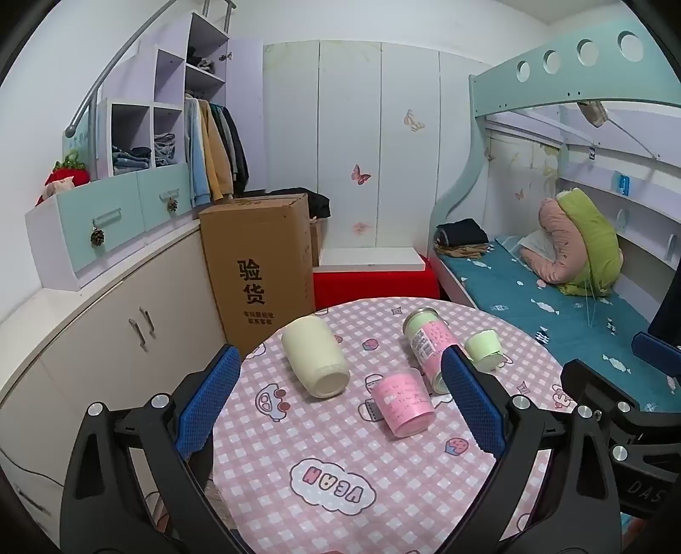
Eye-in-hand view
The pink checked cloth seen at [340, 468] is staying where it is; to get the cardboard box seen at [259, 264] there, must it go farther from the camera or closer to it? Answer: closer
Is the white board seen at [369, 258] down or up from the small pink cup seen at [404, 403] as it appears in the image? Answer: up
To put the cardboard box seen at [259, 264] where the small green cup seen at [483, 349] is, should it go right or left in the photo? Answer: right
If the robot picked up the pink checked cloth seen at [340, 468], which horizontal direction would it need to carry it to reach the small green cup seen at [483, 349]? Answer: right
